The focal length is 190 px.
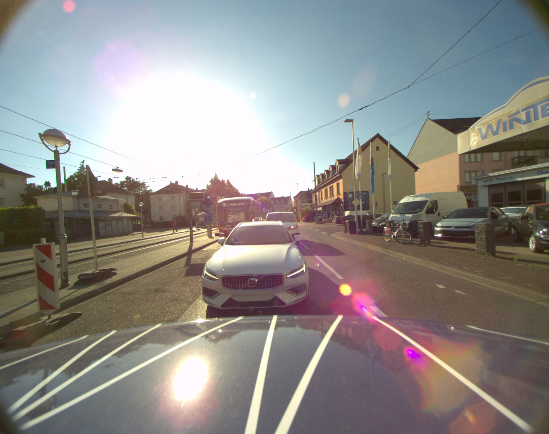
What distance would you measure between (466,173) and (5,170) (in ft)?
231

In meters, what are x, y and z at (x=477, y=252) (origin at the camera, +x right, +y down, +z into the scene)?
(6.34, 1.06, 6.06)

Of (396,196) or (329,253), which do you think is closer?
(329,253)

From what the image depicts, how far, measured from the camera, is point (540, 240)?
18.4 feet

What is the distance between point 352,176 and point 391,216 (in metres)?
18.6

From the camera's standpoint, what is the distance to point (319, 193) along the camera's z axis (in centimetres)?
4302

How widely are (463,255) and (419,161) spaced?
127ft

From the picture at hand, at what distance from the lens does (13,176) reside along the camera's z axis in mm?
30142

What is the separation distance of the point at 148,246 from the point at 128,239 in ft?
33.1

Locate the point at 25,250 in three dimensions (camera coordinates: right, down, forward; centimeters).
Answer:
(-1979, 249, 1525)

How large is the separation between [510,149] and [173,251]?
15377 millimetres

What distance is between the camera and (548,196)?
12720 millimetres

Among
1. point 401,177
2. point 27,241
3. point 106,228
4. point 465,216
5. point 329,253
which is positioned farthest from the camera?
point 401,177

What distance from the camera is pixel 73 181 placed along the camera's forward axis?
46.3 meters

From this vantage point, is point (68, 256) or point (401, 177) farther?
point (401, 177)

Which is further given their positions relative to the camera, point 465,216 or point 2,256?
point 2,256

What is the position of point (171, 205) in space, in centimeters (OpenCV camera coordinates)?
(-3163, -413, 5884)

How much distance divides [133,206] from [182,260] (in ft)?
209

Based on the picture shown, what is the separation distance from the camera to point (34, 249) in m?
15.3

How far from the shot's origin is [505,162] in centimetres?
2910

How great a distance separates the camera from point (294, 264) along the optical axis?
3394mm

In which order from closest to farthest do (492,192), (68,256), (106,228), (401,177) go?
(68,256), (492,192), (106,228), (401,177)

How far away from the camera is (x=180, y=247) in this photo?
11434mm
